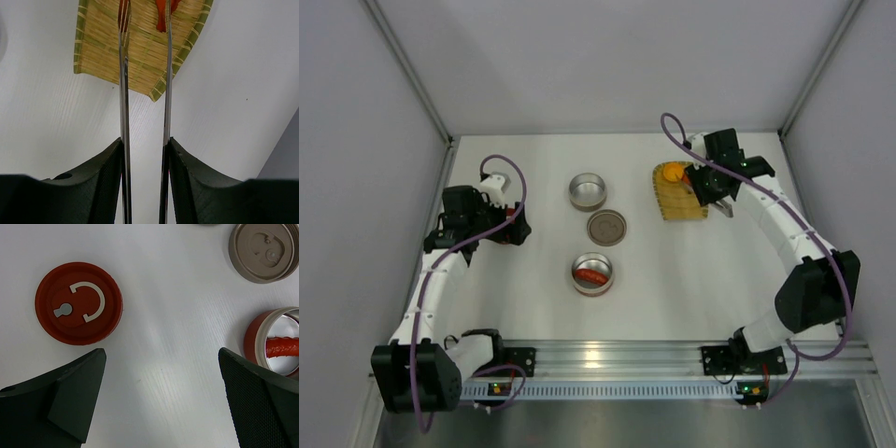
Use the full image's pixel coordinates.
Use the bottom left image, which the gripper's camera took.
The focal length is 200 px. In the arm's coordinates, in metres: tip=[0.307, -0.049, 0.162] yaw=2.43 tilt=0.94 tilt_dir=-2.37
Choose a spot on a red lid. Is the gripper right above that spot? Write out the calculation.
Red lid: at (78, 302)
Where the gripper would land: (149, 346)
Error right in the image ≈ -0.098 m
Error up in the image ≈ 0.060 m
Image right, in the arm's axes = (cos(yaw), sin(yaw)) = (cos(2.43), sin(2.43)) = (-0.757, 0.653)
Image up, in the arm's axes = (-sin(yaw), cos(yaw)) = (-0.653, -0.757)
Move = error right * image right + error up * image up = -0.098 * (-0.757, 0.653) + 0.060 * (-0.653, -0.757) = (0.035, -0.109) m
Goal = tip + move = (0.307, -0.049) + (0.035, -0.109) = (0.342, -0.158) m
Distance to move = sqrt(0.035^2 + (-0.109)^2) = 0.114 m
Lined up (within 0.02 m)? 0.114 >= 0.02, so no
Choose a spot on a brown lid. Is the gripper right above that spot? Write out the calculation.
Brown lid: at (265, 244)
Where the gripper would land: (149, 346)
Error right in the image ≈ 0.186 m
Error up in the image ≈ 0.163 m
Image right, in the arm's axes = (cos(yaw), sin(yaw)) = (cos(2.43), sin(2.43)) = (-0.757, 0.653)
Image up, in the arm's axes = (-sin(yaw), cos(yaw)) = (-0.653, -0.757)
Move = error right * image right + error up * image up = 0.186 * (-0.757, 0.653) + 0.163 * (-0.653, -0.757) = (-0.247, -0.002) m
Goal = tip + move = (0.307, -0.049) + (-0.247, -0.002) = (0.060, -0.051) m
Distance to move = sqrt((-0.247)^2 + (-0.002)^2) = 0.247 m
Lined up (within 0.02 m)? 0.247 >= 0.02, so no
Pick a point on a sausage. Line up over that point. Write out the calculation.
Sausage: at (289, 348)
Where the gripper would land: (149, 346)
Error right in the image ≈ 0.201 m
Error up in the image ≈ -0.004 m
Image right, in the arm's axes = (cos(yaw), sin(yaw)) = (cos(2.43), sin(2.43)) = (-0.757, 0.653)
Image up, in the arm's axes = (-sin(yaw), cos(yaw)) = (-0.653, -0.757)
Move = error right * image right + error up * image up = 0.201 * (-0.757, 0.653) + (-0.004) * (-0.653, -0.757) = (-0.150, 0.134) m
Goal = tip + move = (0.307, -0.049) + (-0.150, 0.134) = (0.157, 0.085) m
Distance to move = sqrt((-0.150)^2 + 0.134^2) = 0.201 m
Lined up before the move (within 0.02 m)? 0.201 >= 0.02, so no
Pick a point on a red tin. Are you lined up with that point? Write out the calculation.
Red tin: at (252, 340)
Where the gripper would land: (149, 346)
Error right in the image ≈ 0.146 m
Error up in the image ≈ 0.010 m
Image right, in the arm's axes = (cos(yaw), sin(yaw)) = (cos(2.43), sin(2.43)) = (-0.757, 0.653)
Image up, in the arm's axes = (-sin(yaw), cos(yaw)) = (-0.653, -0.757)
Move = error right * image right + error up * image up = 0.146 * (-0.757, 0.653) + 0.010 * (-0.653, -0.757) = (-0.117, 0.088) m
Goal = tip + move = (0.307, -0.049) + (-0.117, 0.088) = (0.190, 0.039) m
Distance to move = sqrt((-0.117)^2 + 0.088^2) = 0.146 m
Lined up (within 0.02 m)? 0.146 >= 0.02, so no
